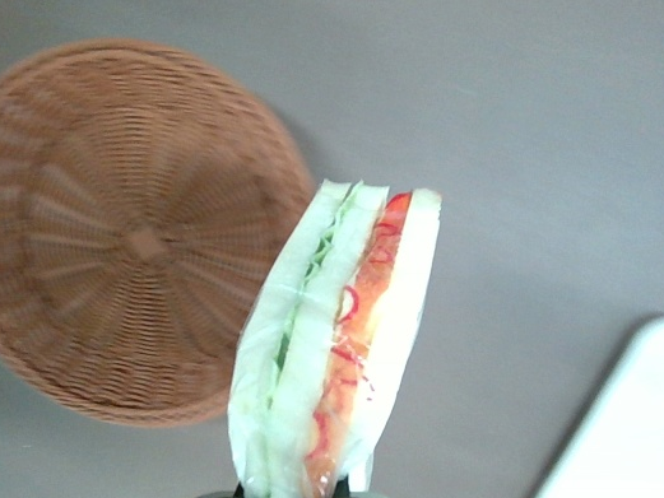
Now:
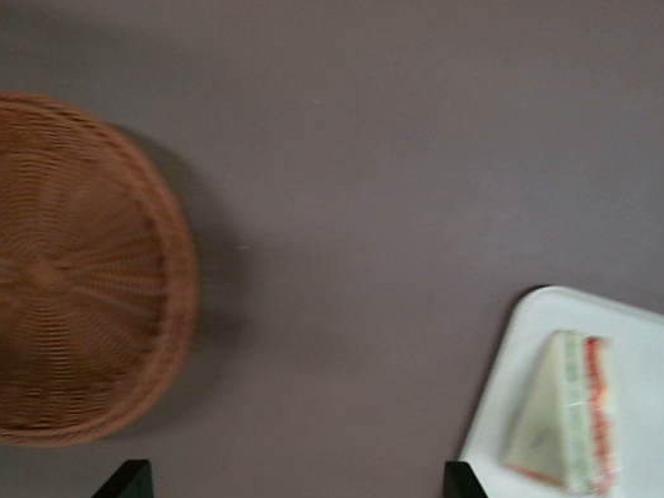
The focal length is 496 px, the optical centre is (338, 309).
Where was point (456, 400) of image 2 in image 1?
[554, 421]
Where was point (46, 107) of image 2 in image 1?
[183, 64]
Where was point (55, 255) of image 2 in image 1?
[159, 224]
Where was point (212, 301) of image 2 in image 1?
hidden
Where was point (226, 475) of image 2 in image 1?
hidden
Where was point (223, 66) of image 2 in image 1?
[373, 41]
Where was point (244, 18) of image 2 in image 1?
out of view
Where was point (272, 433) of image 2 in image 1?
hidden
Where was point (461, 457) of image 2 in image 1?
[548, 477]
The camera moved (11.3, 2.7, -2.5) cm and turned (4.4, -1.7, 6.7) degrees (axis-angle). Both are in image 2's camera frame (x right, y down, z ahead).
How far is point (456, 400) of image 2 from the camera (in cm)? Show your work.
Same point in image 1: (554, 421)
Lens distortion: small
With the camera's turn undone = (554, 421) rotated by (-4.4, 1.7, -6.7) degrees = (590, 436)
Disparity in x = 590 − 456 = 134 px
Pixels from centre = 590 − 338 = 252 px
Depth = (focal length × move right − pixels from centre × move ahead) ÷ disparity = (496 × 11.3 − 252 × (-2.5)) ÷ 134 = (5604.8 − (-630)) ÷ 134 = 6234.8 ÷ 134 = 46.5 cm
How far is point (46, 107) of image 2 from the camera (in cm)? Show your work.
Same point in image 1: (183, 64)
Lens distortion: small
With the camera's turn undone = (183, 64) rotated by (-4.4, 1.7, -6.7) degrees = (180, 129)
Disparity in x = 180 − 46 = 134 px
Pixels from centre = 180 − 338 = -158 px
Depth = (focal length × move right − pixels from centre × move ahead) ÷ disparity = (496 × 11.3 − (-158) × (-2.5)) ÷ 134 = (5604.8 − 395) ÷ 134 = 5209.8 ÷ 134 = 38.9 cm
